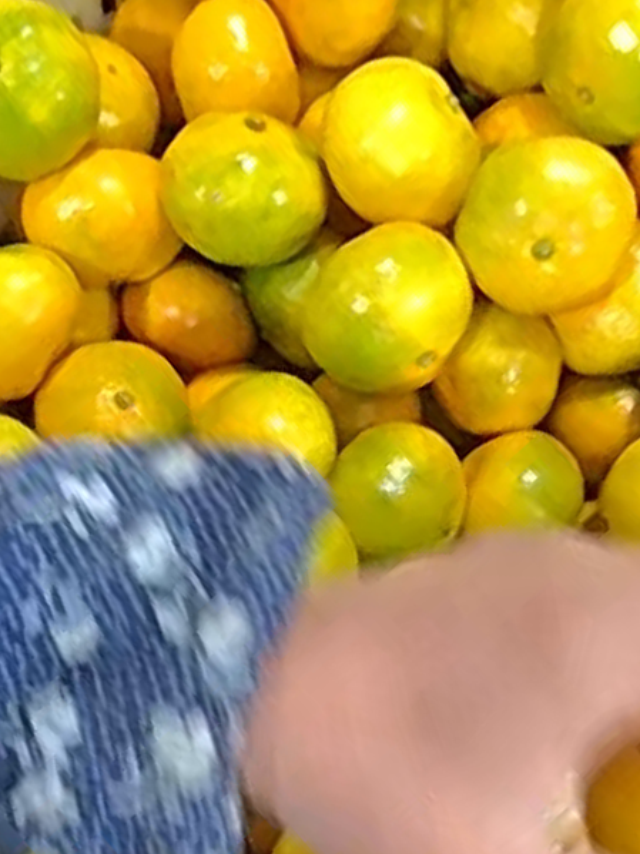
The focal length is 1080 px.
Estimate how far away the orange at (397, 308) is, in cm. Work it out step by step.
Edges: (300, 310), (473, 310)
True span ≈ 6.9 cm
Span in pixels = 473 − 300 = 173 px
Distance = focal length × true span ÷ span in pixels = 1080 × 6.9 ÷ 173 = 43.1 cm
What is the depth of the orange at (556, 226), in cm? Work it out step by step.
Edges: (453, 226), (637, 226)
True span ≈ 7.3 cm
Span in pixels = 637 − 453 = 184 px
Distance = focal length × true span ÷ span in pixels = 1080 × 7.3 ÷ 184 = 42.8 cm
